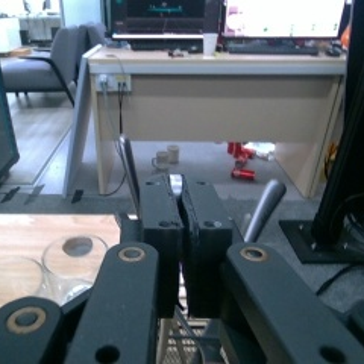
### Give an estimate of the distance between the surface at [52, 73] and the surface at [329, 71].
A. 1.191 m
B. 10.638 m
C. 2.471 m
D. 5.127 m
C. 2.471 m

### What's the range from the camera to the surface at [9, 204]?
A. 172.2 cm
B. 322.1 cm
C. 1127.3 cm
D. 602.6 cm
A. 172.2 cm

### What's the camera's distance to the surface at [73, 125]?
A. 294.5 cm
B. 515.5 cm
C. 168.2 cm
C. 168.2 cm

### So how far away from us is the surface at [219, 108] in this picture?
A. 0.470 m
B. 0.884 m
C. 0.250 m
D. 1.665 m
D. 1.665 m

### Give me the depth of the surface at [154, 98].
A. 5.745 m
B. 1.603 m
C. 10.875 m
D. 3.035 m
B. 1.603 m

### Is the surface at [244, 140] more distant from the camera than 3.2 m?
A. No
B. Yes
A. No

